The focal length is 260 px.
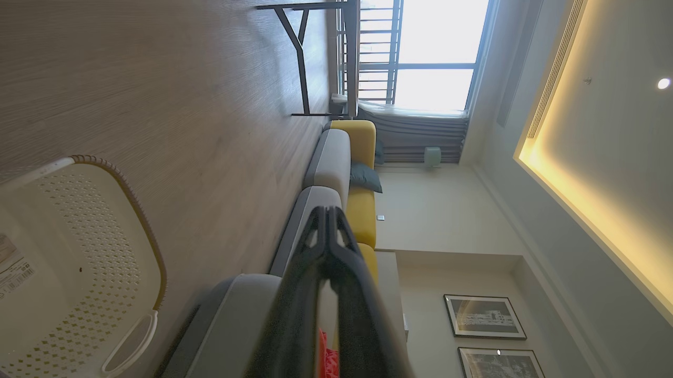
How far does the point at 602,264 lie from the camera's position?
1865 millimetres

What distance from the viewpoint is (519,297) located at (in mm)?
2521

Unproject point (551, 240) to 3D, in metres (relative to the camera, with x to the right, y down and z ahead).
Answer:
(2.119, 0.587, 2.432)

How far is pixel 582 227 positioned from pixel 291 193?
7.809 ft

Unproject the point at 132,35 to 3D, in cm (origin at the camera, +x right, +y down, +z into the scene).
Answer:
(-44.4, -32.1, 55.2)

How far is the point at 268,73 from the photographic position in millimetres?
1358

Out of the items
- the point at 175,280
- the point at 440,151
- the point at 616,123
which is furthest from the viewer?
the point at 440,151

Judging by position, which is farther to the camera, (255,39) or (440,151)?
(440,151)

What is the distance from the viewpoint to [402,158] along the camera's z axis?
4.155 meters

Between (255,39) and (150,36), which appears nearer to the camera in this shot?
(150,36)

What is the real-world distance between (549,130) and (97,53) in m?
3.475

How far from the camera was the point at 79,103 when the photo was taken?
1.467ft

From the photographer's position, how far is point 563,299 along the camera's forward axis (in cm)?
213.7

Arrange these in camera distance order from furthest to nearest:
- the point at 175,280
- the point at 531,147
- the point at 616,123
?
the point at 531,147, the point at 616,123, the point at 175,280

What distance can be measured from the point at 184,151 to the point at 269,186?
0.690 meters

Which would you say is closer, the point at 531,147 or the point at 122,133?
the point at 122,133

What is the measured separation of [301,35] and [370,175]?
178.5 centimetres

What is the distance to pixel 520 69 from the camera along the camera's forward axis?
308.6cm

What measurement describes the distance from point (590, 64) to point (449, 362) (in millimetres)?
2804

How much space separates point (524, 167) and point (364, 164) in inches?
71.52

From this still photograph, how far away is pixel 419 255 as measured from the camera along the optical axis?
269.7 cm

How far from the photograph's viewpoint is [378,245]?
8.811ft

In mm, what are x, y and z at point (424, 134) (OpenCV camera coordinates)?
(1379, -709, 3929)
